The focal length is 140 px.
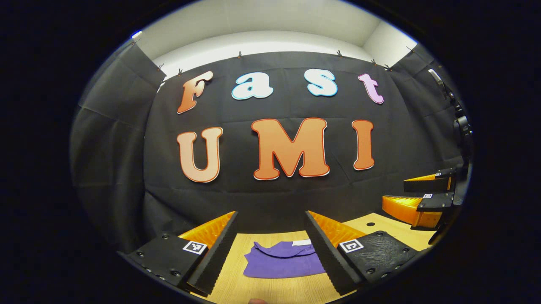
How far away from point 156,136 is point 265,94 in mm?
842

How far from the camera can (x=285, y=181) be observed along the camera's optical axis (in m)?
0.648

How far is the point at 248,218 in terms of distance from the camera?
66.4 centimetres

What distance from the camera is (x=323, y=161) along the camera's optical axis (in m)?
0.618

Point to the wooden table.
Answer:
[236, 287]

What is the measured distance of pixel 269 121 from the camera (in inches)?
25.63

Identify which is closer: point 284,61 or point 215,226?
point 215,226

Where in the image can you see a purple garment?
[282,261]

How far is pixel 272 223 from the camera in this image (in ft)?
2.162

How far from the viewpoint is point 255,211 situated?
660 mm

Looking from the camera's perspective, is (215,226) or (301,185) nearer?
(215,226)

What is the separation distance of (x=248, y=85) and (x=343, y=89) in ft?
1.860

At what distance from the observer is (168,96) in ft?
2.506

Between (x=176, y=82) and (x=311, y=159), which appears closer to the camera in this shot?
(x=311, y=159)

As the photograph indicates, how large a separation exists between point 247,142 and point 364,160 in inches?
25.04

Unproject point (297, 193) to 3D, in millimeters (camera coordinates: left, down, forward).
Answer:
(-138, 223, 645)

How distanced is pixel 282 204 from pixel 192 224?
640 mm

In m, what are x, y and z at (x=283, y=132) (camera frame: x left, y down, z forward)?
(-0.065, -0.120, 0.641)

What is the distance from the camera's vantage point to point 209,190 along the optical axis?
0.682 m
